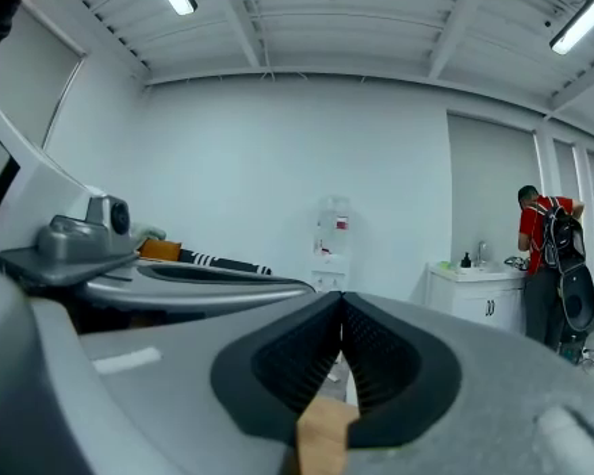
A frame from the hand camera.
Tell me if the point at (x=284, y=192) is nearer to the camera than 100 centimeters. No
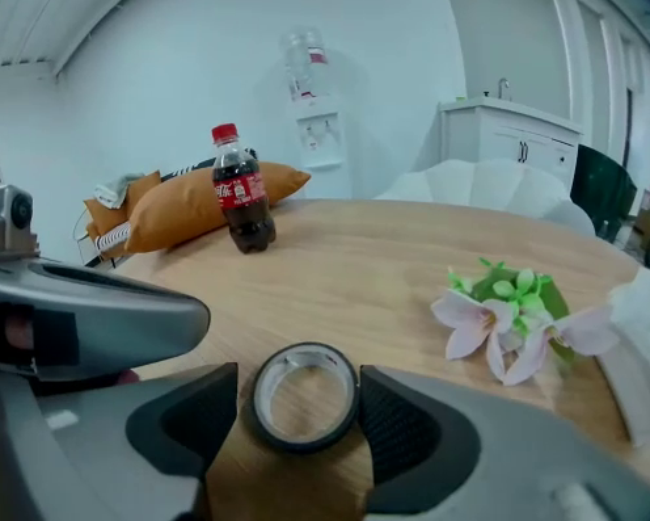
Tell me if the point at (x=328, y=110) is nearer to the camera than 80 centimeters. No
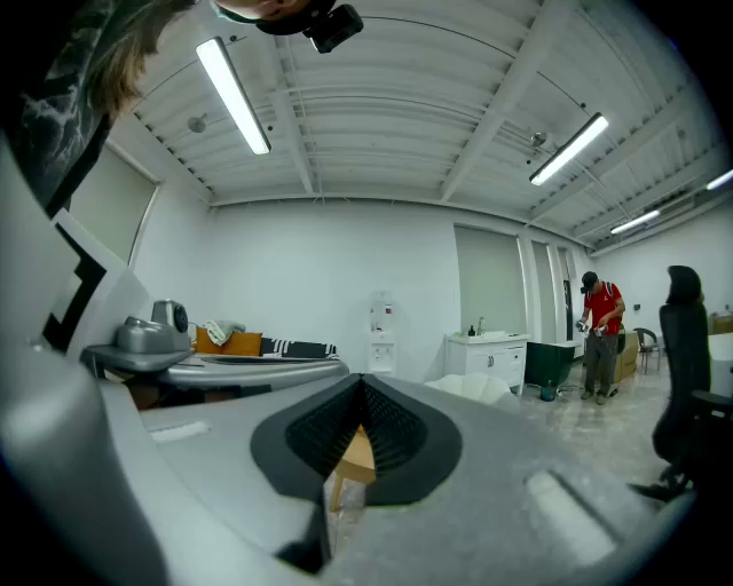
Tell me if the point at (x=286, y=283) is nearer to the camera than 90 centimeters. No
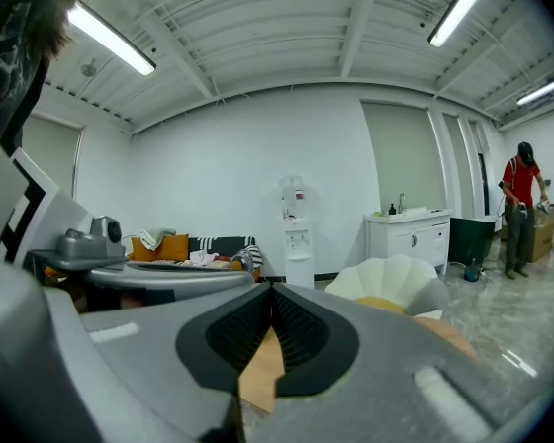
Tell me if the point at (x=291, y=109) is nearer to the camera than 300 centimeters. Yes
